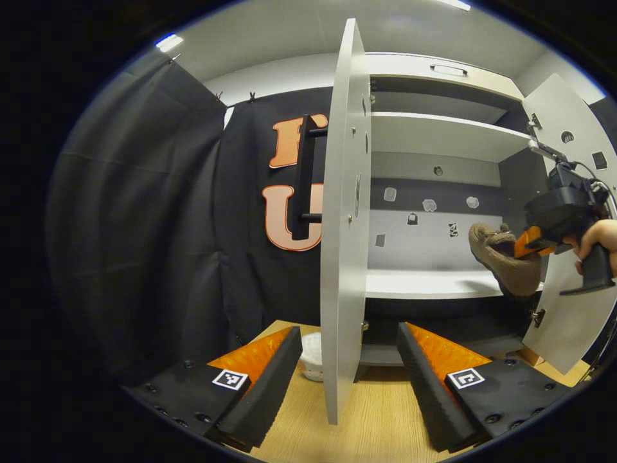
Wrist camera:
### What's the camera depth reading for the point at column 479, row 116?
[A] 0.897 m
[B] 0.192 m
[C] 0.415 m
[C] 0.415 m

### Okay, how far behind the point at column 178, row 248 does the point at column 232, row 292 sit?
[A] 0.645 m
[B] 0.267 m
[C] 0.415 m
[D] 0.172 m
[D] 0.172 m

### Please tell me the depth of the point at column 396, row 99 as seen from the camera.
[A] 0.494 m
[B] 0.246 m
[A] 0.494 m

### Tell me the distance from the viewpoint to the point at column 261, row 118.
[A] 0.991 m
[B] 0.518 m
[A] 0.991 m

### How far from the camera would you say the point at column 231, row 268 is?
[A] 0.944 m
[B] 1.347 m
[A] 0.944 m

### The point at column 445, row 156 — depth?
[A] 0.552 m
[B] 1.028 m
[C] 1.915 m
[A] 0.552 m

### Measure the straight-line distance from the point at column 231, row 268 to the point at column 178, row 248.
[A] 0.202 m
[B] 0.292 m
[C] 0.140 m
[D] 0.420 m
[B] 0.292 m

